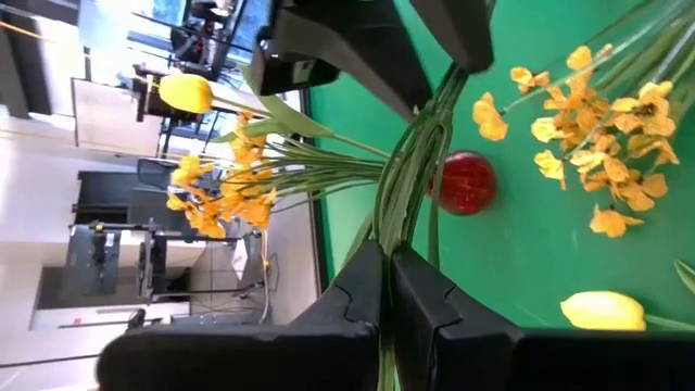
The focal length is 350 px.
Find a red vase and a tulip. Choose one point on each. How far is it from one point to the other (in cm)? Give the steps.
Red vase: pixel (469, 184), depth ≈ 33.9 cm
Tulip: pixel (594, 310), depth ≈ 25.1 cm
Difference across the image ≈ 11.3 cm
Depth difference = 33.9 - 25.1 = 8.8 cm
Distance = sqrt(difference across the image^2 + depth difference^2) = sqrt(11.3^2 + 8.8^2) = 14.3 cm
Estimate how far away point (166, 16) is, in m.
3.317
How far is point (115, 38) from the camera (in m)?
3.253
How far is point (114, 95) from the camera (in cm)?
346.2
